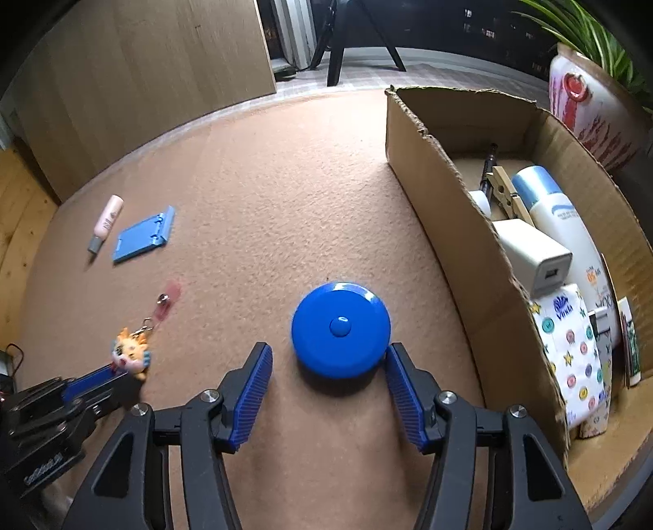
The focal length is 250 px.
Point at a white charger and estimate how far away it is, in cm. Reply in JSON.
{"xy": [540, 262], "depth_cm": 8.4}
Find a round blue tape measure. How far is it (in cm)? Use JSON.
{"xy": [341, 323], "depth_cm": 12.2}
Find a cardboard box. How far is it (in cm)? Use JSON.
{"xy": [440, 133], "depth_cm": 16.2}
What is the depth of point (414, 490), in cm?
9.2
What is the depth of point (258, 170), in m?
0.20
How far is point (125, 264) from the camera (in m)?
0.18
